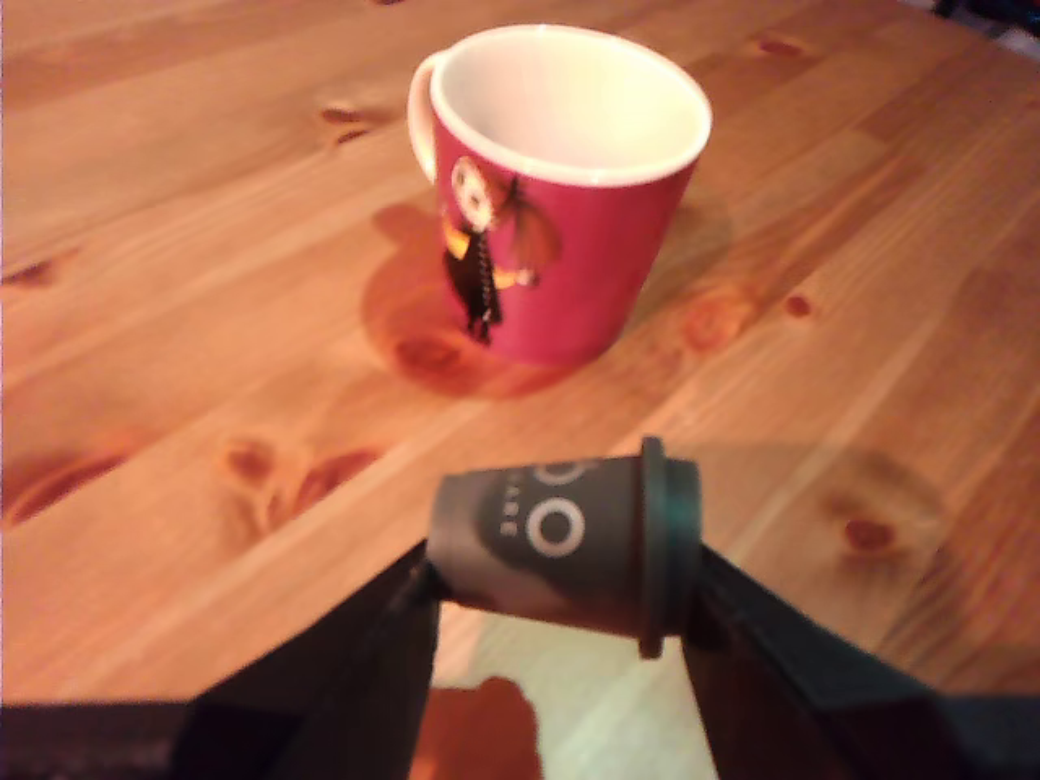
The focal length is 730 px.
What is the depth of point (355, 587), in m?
0.198
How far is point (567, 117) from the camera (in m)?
0.252
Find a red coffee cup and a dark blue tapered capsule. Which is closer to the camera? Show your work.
Red coffee cup: pixel (589, 244), depth ≈ 20.8 cm
Dark blue tapered capsule: pixel (554, 545), depth ≈ 10.6 cm
Compare the depths: 10.6 < 20.8
Closer to the camera: dark blue tapered capsule
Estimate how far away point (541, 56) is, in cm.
24.0
